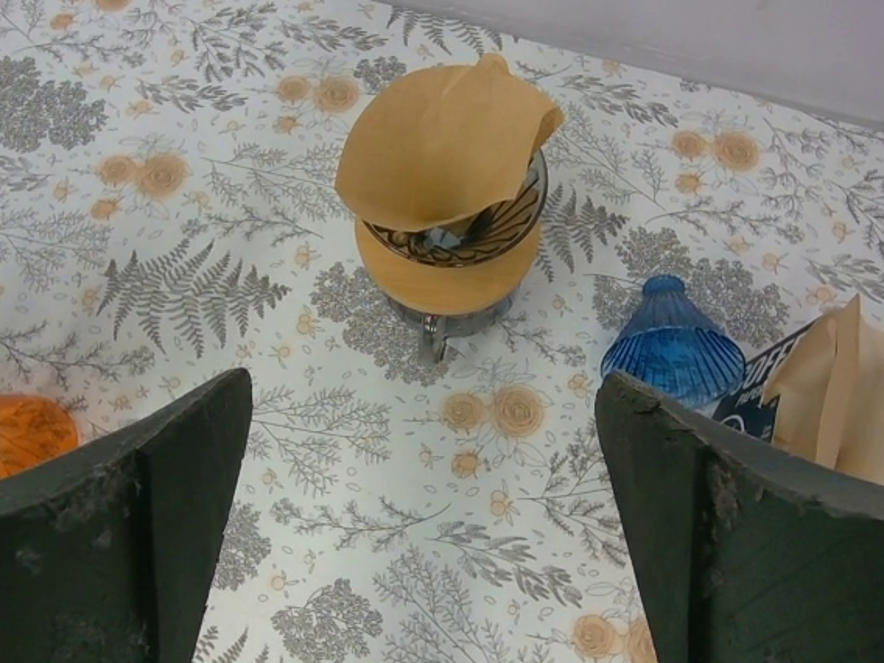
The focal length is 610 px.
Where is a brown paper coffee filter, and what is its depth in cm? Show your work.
Pixel: (441, 148)
Opposite edges: (377, 225), (508, 72)
Size in the image = sqrt((508 - 377)^2 + (225 - 72)^2) = 201 px
Physical size ≈ 11.1 cm
Distance = focal length * physical size / size in the image = 610 * 11.1 / 201 = 33.7 cm
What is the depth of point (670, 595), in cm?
10.6
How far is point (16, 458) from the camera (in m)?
0.405
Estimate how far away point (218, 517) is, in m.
0.128
